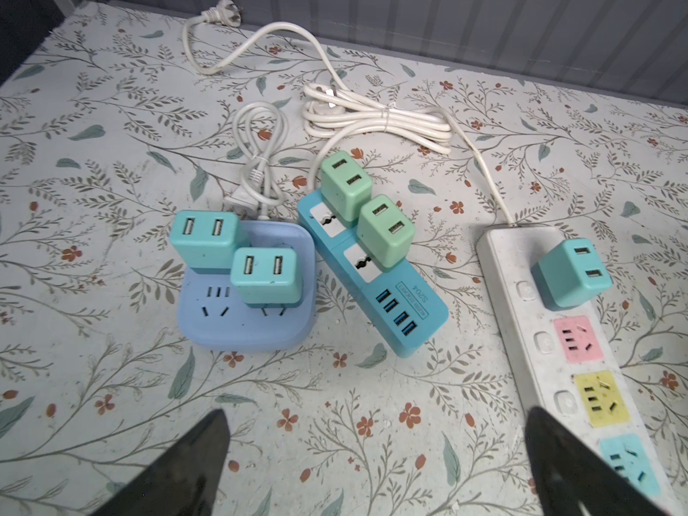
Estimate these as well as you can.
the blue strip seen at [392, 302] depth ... 24.1cm
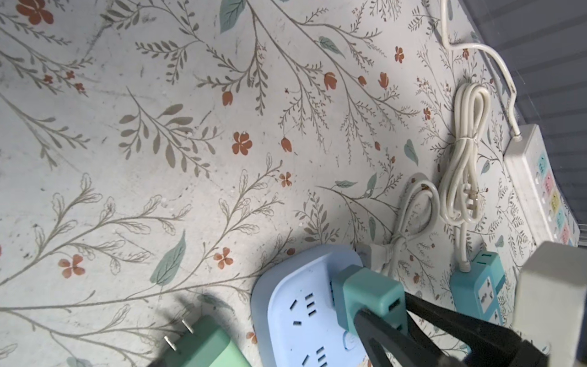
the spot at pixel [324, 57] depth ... 27.9cm
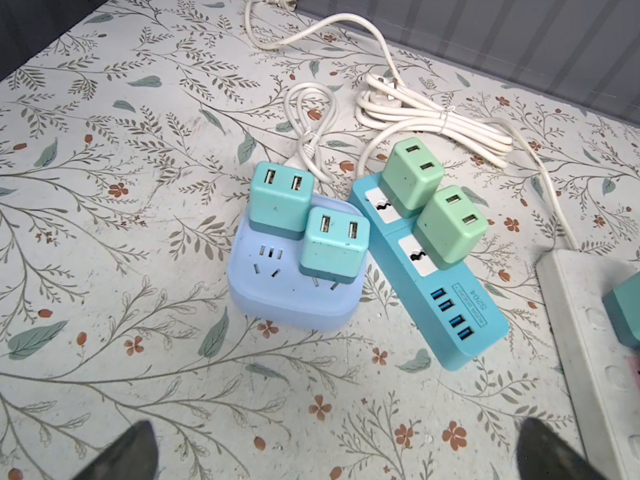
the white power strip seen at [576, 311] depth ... 28.4cm
